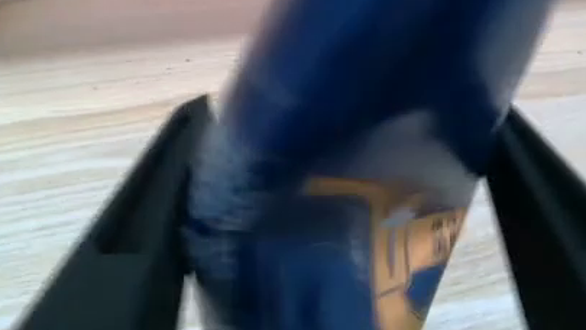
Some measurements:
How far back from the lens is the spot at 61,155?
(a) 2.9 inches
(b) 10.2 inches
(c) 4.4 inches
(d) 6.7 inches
b
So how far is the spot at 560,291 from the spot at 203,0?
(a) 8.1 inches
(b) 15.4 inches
b
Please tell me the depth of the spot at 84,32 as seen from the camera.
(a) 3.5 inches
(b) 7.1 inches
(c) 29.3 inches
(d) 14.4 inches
d
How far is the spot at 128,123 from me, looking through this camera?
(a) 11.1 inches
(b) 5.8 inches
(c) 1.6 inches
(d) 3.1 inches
a
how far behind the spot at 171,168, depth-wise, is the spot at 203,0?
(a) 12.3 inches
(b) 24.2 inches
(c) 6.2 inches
a
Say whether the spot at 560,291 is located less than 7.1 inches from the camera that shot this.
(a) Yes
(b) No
a
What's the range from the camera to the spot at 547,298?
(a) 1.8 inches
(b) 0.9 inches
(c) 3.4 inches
c
